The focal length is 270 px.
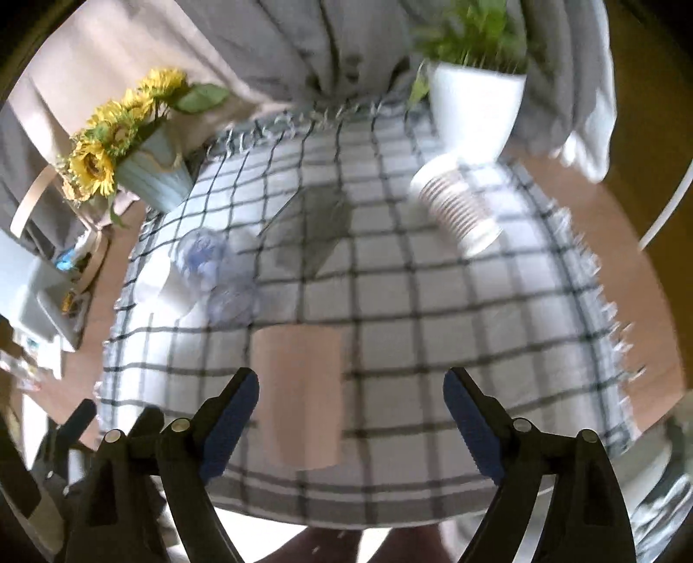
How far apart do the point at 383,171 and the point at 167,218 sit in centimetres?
40.7

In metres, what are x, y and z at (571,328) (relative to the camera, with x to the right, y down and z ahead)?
(0.231, 0.032, 0.207)

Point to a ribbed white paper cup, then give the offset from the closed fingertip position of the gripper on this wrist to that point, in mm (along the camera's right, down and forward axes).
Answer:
[459,208], offset (105, -123, 104)

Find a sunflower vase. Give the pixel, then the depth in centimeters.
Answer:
(152, 173), 33.2 centimeters

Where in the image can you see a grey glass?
(312,230)

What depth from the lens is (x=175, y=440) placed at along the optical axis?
6.0 centimetres

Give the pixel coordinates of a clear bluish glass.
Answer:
(217,277)

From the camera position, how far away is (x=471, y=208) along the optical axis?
0.750ft

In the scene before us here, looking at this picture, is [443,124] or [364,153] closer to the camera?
[443,124]

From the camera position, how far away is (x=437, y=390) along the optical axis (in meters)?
0.214

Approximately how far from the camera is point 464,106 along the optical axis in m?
0.250

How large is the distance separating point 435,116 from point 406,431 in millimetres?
406

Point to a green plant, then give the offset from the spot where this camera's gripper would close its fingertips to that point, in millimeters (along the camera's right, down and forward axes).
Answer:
(477, 104), offset (156, -276, 109)

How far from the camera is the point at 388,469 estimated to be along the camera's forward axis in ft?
0.628

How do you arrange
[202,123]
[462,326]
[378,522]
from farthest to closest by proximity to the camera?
1. [202,123]
2. [462,326]
3. [378,522]

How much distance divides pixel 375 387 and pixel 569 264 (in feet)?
0.872

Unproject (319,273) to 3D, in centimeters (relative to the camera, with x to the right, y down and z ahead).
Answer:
(-3.3, -2.7, 28.9)

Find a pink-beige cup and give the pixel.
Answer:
(303, 399)

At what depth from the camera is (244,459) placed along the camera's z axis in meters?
0.212

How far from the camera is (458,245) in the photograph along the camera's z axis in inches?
9.90

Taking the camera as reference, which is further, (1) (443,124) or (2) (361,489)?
(1) (443,124)

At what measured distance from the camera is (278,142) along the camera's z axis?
44.2cm

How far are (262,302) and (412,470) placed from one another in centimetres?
22.8
